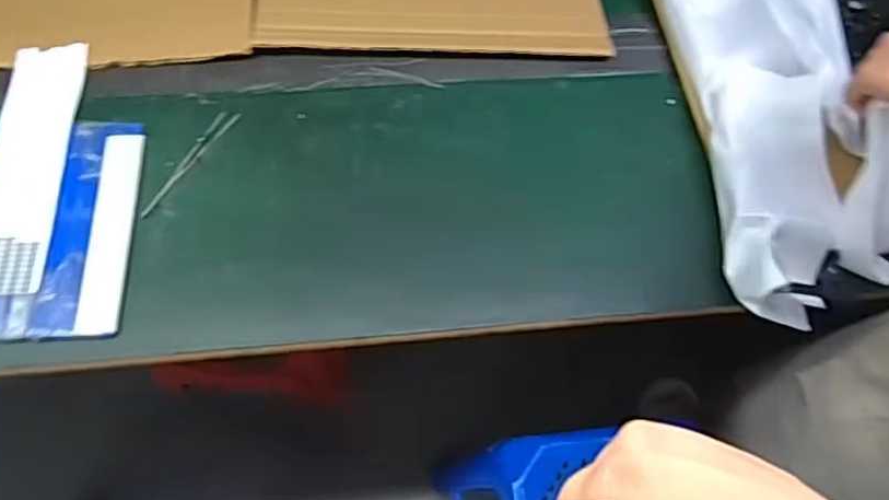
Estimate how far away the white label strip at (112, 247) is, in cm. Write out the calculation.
Edges: (128, 134), (94, 337)
True span ≈ 18.4 cm
Span in the image = √((128 − 94)² + (337 − 134)²) = 206 px
Focal length ≈ 680 px
Distance = focal length × true span ÷ span in the image = 680 × 18.4 ÷ 206 = 60.7 cm
